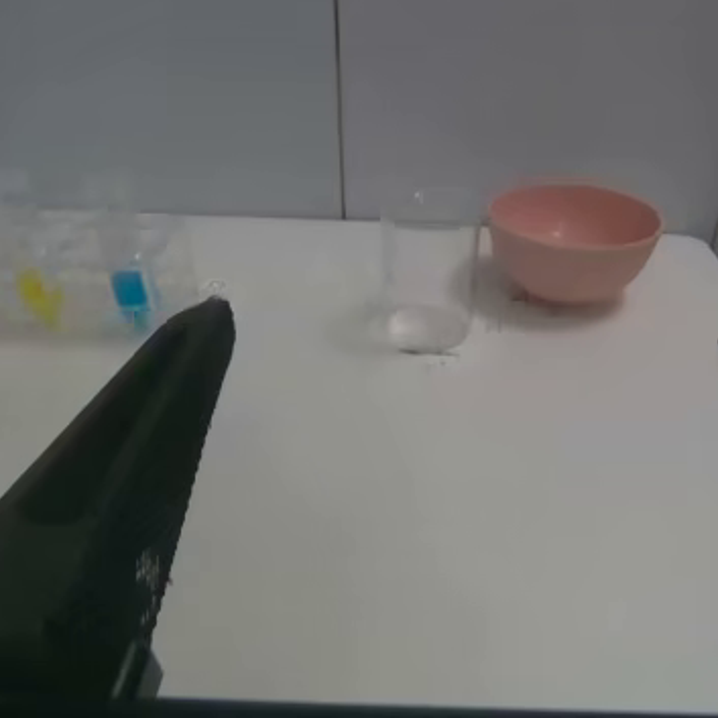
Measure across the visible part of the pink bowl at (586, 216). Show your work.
Actual span: about 12.8 cm
Edge pixels: (493, 244), (655, 244)
Apparent span = 655 - 493 = 162 px
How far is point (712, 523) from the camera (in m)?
0.380
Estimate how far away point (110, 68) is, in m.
0.636
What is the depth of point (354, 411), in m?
0.453
